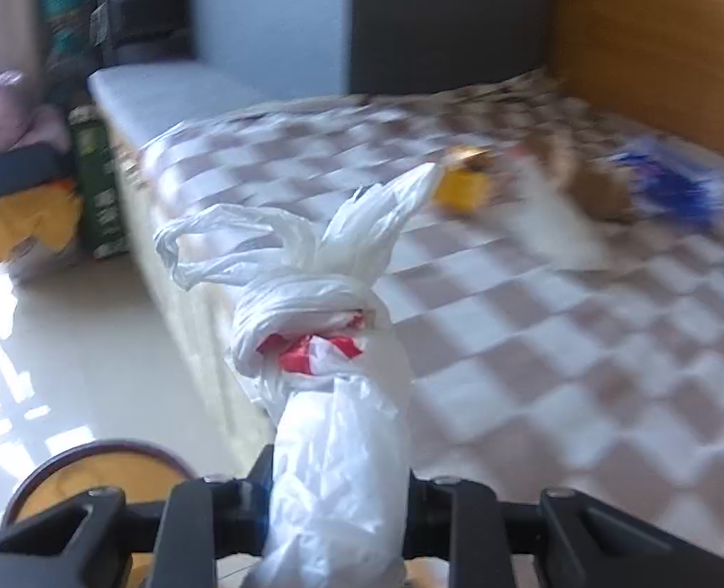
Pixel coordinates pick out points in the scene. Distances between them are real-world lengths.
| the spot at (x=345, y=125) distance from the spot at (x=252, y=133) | 10.1 centimeters |
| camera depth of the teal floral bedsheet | no teal floral bedsheet in view |
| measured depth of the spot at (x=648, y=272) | 34.6 centimeters |
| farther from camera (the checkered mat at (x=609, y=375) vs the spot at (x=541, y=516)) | the checkered mat at (x=609, y=375) |
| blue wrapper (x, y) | (x=673, y=184) |
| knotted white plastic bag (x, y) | (x=325, y=375) |
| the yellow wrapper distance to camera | 36.5 centimeters |
